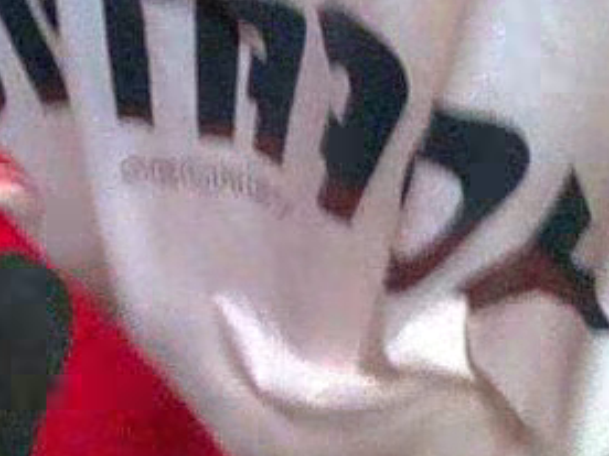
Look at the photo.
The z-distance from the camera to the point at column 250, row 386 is 547 millimeters.
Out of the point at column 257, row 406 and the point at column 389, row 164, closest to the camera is the point at column 389, row 164.
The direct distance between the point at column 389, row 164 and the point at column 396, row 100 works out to 36 millimeters.
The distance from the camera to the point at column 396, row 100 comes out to 392 millimeters.
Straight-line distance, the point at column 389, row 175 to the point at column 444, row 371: 102 millimeters.
